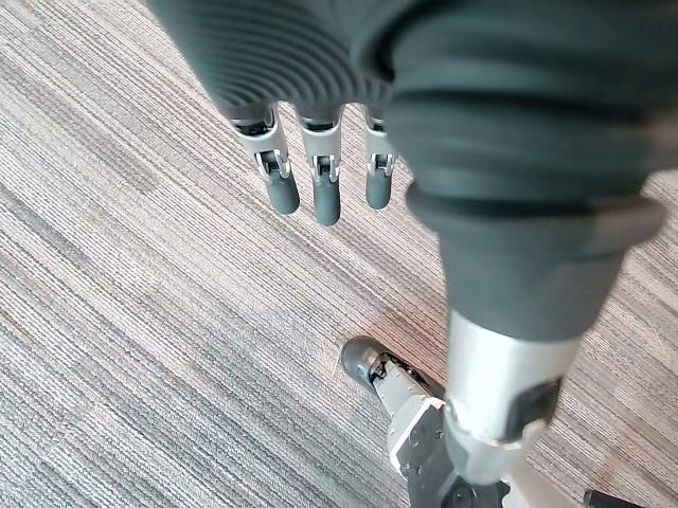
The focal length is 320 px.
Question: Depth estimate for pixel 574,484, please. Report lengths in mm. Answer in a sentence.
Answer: Pixel 574,484 appears at a camera distance of 457 mm.

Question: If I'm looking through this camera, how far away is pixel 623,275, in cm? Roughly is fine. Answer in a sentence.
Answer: From where the picture was taken, pixel 623,275 is about 55 cm away.

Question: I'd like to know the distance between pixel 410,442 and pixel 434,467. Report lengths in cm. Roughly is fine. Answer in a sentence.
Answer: As the crow flies, pixel 410,442 to pixel 434,467 is 6 cm.

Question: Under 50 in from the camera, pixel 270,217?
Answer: yes

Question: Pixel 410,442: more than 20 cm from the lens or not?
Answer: yes

